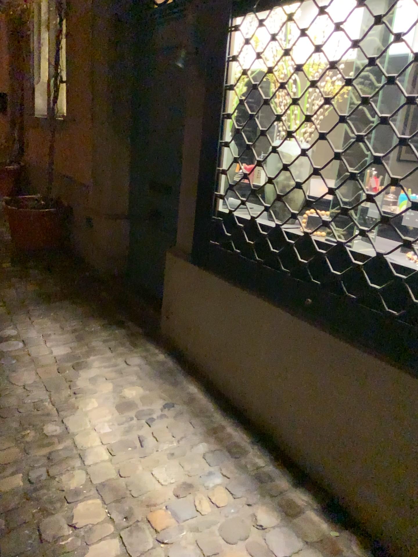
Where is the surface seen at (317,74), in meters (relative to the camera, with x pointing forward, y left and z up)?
(1.77, -0.42, 0.76)

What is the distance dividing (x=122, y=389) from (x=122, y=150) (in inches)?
73.6

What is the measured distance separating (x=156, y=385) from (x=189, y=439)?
1.38 feet

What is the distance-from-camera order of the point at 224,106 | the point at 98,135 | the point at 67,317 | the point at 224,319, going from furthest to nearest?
the point at 98,135 → the point at 67,317 → the point at 224,319 → the point at 224,106

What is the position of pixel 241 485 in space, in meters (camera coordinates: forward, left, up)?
(1.74, -0.13, -0.80)

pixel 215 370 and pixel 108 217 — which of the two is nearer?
pixel 215 370

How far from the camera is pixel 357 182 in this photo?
1579 millimetres

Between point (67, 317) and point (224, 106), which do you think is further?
point (67, 317)

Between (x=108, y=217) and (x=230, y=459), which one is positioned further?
(x=108, y=217)

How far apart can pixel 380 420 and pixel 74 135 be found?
3283 millimetres

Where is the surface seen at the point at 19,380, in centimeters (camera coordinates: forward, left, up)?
(222, 90, -52)

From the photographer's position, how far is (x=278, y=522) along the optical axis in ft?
5.26

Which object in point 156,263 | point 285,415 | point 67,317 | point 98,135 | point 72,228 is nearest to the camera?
point 285,415

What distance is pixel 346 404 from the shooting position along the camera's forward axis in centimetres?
167

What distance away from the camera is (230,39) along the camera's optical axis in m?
2.06

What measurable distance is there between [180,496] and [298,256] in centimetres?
100

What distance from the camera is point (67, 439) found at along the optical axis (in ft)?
6.19

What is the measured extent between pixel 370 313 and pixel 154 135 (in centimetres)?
206

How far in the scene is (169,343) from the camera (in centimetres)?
268

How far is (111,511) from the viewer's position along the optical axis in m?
1.58

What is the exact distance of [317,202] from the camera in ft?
5.73

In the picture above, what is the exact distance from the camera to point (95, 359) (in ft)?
8.05

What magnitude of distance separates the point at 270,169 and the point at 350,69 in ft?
1.62
